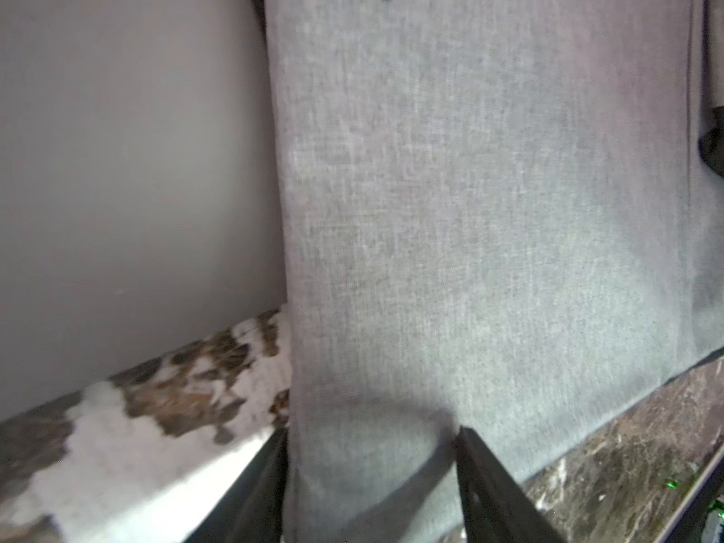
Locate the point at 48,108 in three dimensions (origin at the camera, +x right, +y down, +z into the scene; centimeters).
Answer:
(-7.2, -3.5, 7.3)

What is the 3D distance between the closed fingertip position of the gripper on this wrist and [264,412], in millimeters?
43

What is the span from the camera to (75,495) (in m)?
0.09

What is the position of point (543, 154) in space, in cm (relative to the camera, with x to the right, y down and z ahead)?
(6.3, -3.7, 10.2)

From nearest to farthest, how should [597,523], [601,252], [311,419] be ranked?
1. [311,419]
2. [601,252]
3. [597,523]

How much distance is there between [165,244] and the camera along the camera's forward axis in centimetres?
8.5

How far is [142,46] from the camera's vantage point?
79mm

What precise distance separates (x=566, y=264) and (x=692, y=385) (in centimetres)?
28.8

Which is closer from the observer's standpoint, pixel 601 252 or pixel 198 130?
pixel 198 130

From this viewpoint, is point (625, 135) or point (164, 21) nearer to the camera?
point (164, 21)

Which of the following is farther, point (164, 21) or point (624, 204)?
point (624, 204)

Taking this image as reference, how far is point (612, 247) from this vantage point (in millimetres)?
123

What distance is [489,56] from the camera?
0.289 ft

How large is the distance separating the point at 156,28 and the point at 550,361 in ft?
0.51

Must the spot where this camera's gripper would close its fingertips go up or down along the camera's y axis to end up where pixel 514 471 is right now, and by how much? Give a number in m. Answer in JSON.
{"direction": "down", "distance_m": 0.019}

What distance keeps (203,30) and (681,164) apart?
0.23 meters

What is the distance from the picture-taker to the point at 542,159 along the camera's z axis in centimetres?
10.2

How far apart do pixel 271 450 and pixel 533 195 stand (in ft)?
0.35

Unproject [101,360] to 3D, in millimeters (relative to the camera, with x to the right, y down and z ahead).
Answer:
(-67, 22, 82)

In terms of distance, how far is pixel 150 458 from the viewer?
99mm

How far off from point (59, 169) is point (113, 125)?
0.01m

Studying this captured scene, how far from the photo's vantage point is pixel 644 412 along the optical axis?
230 millimetres

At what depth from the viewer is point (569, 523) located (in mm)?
199

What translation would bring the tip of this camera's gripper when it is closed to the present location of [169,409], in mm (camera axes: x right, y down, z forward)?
(-65, -9, 5)

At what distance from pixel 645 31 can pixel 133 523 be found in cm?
26.8

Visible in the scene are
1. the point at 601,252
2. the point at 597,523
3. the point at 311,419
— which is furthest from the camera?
the point at 597,523

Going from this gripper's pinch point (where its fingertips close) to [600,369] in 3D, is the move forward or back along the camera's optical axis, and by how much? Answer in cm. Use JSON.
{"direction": "forward", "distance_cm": 2.8}
